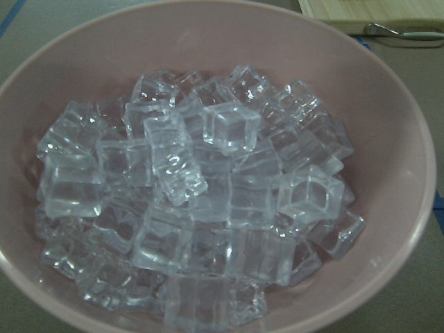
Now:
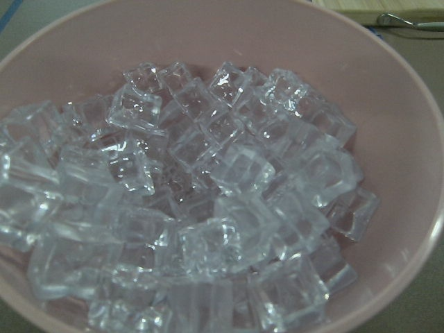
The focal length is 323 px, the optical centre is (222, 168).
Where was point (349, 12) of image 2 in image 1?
[337, 22]
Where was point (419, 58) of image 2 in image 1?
[404, 67]
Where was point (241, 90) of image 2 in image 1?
moved
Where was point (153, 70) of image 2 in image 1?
moved
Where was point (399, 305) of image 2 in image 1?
[382, 306]
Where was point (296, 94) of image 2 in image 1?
moved
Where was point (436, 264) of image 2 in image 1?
[418, 266]
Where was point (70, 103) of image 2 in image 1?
moved
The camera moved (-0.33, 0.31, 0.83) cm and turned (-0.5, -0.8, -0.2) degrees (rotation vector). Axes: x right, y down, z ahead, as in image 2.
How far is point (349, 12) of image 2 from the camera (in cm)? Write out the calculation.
Same point in image 1: (337, 22)
Lens distortion: small
With the camera's turn undone = (337, 22) rotated by (0.5, 0.8, 0.2) degrees = (343, 18)
Disparity in x = 343 - 349 = -6 px, too small to triangulate
Depth: about 34.6 cm
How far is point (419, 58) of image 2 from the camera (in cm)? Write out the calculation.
Same point in image 1: (404, 67)
Lens distortion: small
With the camera's turn undone = (404, 67) rotated by (0.5, 0.8, 0.2) degrees = (411, 64)
Disparity in x = 411 - 419 = -8 px, too small to triangulate
Depth: about 32.6 cm
